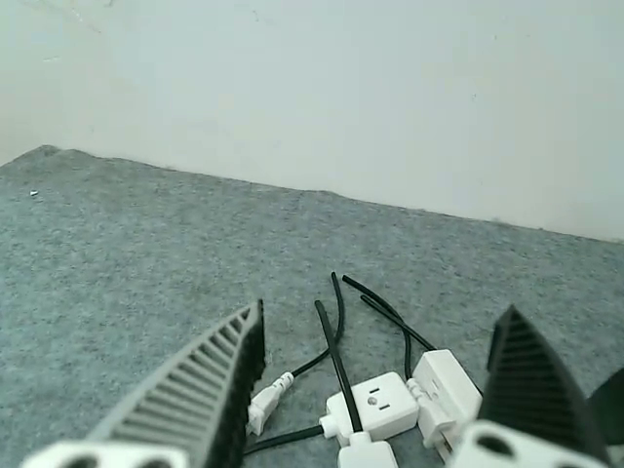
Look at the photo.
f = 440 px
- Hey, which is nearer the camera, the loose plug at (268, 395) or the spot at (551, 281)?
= loose plug at (268, 395)
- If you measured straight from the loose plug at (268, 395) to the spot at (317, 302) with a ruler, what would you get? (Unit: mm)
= 80
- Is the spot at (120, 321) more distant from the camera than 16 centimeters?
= Yes.
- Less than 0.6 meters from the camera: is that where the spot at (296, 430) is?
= Yes.
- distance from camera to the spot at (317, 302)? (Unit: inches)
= 12.1
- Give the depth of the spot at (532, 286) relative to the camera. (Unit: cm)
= 33.1
